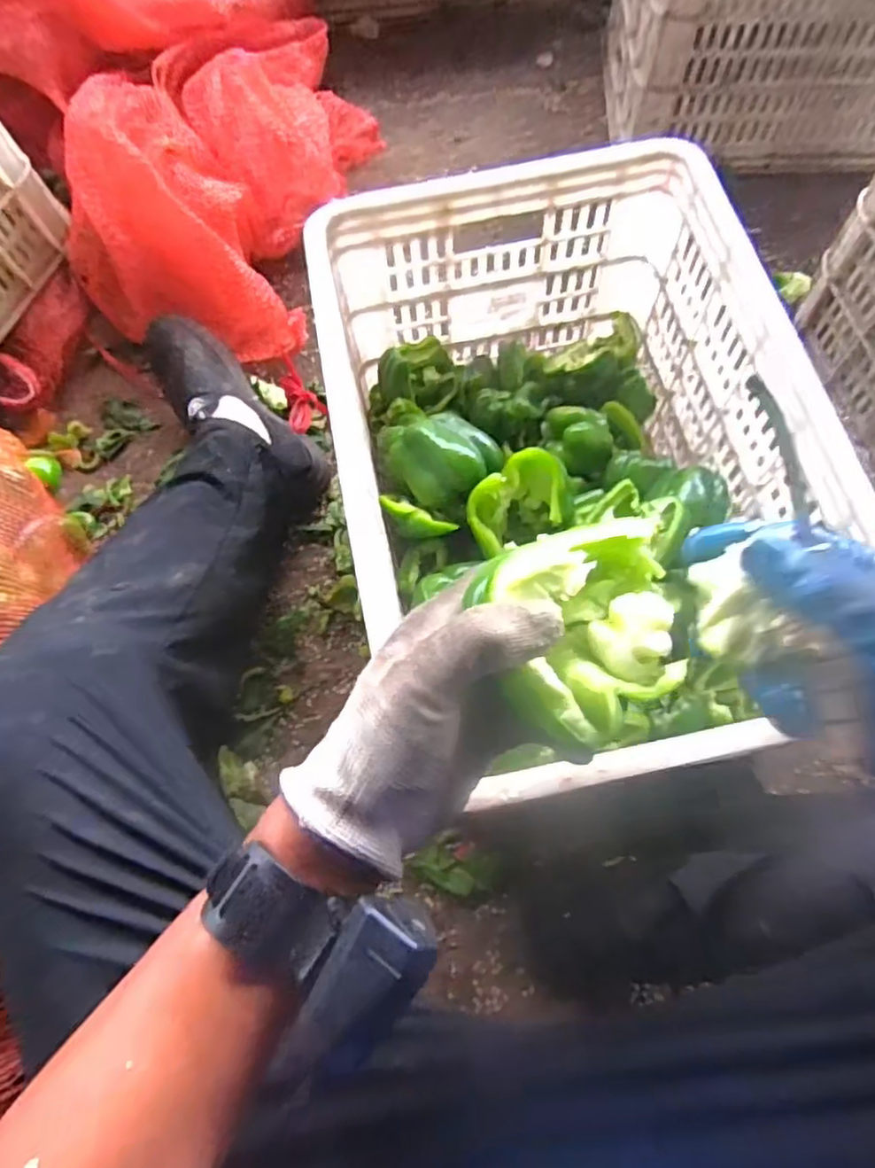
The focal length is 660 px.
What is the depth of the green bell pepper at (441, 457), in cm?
64.5
